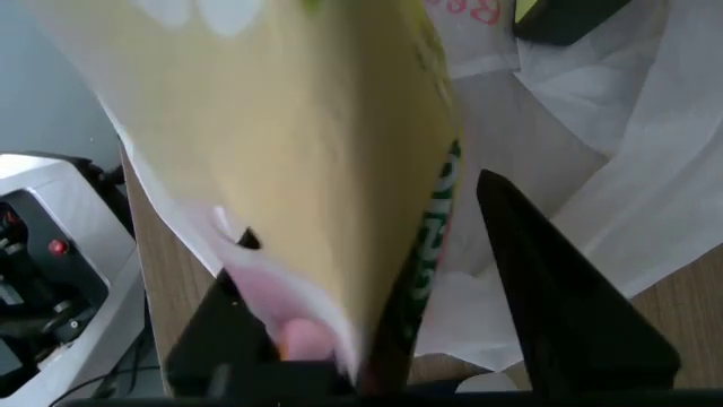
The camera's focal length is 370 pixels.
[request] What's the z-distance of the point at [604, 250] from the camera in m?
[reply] 0.201
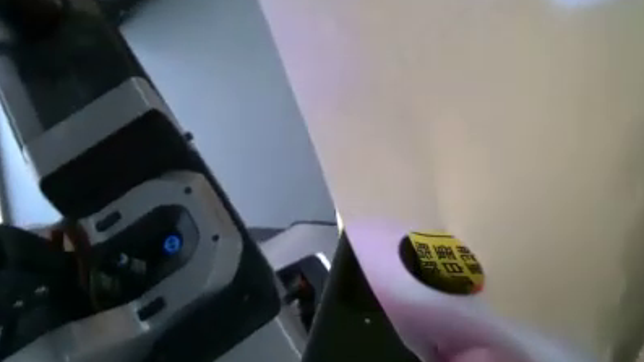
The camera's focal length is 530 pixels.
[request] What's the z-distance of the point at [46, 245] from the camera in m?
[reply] 0.459
